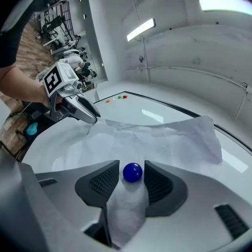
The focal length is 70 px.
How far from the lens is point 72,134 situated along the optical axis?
258mm

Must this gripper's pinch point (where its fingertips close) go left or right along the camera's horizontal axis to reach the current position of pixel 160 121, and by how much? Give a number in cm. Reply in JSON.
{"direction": "right", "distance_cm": 9.2}

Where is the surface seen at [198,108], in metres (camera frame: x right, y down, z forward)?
(1.088, -0.266, 0.814)

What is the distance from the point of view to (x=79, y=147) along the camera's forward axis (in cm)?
18.3

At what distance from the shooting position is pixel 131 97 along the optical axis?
1.363 feet

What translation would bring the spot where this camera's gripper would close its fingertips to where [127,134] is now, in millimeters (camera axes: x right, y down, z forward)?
(0, -30, 74)

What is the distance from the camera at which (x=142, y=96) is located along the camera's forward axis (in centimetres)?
38.7

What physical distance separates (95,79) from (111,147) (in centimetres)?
425.8

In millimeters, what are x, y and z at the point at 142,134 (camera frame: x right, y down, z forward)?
(38, 21, 168)

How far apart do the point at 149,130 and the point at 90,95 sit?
10.511ft

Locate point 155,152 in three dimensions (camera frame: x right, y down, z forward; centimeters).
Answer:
(5.6, 5.0, 13.0)

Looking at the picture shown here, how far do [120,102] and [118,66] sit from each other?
3.470m

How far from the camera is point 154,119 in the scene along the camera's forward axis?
0.671ft

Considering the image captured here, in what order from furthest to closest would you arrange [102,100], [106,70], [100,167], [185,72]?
[106,70] → [185,72] → [102,100] → [100,167]

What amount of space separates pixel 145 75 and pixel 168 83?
2.885 ft

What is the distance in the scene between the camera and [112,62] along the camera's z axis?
2.622 m

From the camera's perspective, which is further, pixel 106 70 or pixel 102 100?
pixel 106 70

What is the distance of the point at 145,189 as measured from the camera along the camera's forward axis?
8.3 cm

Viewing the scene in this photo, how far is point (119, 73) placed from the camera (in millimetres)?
3000

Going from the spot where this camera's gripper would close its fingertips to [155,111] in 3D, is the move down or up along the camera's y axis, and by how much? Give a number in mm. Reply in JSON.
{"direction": "up", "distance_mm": 99}

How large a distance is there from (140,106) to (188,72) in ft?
5.159

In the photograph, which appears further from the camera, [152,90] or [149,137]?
[152,90]

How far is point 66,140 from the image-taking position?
237mm

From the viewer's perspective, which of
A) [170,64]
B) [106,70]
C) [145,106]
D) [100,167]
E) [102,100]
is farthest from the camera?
[106,70]

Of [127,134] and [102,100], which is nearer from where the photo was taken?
[127,134]

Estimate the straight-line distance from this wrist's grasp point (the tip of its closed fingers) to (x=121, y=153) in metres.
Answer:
0.044

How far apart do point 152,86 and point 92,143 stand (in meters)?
2.096
